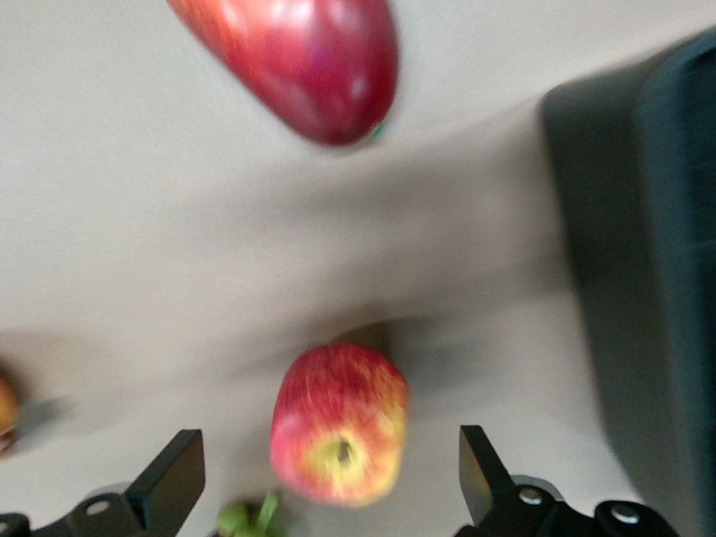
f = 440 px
**How far is the red-and-yellow apple near (339, 423) from where the picture was taken (cm)? Tell me briefly.**
It's roughly 18.9 cm from the lens.

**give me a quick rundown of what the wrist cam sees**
A red and yellow apple sits near two black gripper fingers on a pale surface, with a glossy dark red item at the top. Something green pokes in at the bottom edge and an orange-brown item is cut off at the left. A large dark bin-like object fills the right side.

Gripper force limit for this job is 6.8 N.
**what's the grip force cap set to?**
The grip force cap is 6.8 N.

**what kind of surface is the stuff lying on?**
a plain, pale off-white surface

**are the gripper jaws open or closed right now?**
open

